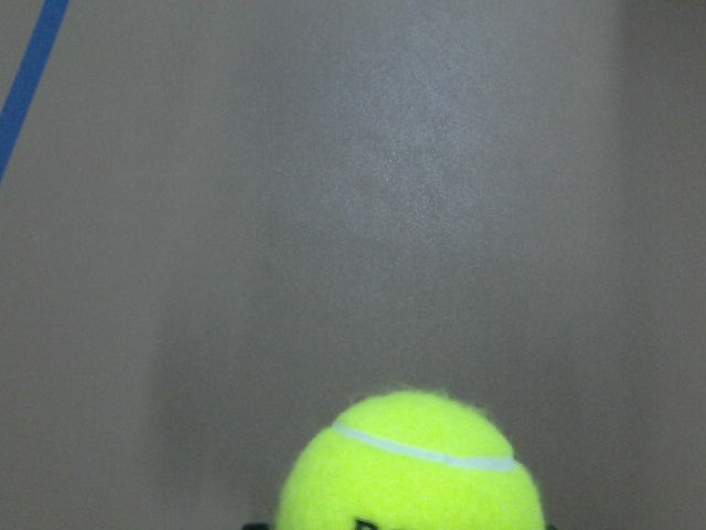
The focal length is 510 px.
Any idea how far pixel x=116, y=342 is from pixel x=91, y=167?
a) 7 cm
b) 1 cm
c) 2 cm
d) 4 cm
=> a
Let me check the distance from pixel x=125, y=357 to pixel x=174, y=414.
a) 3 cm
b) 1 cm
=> a
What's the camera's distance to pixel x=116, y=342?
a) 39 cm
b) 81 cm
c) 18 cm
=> c
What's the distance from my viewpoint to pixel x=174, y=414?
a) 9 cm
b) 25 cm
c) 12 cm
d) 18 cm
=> d
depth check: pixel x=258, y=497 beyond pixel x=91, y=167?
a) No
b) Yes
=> a
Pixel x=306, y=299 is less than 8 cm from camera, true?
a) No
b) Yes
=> a
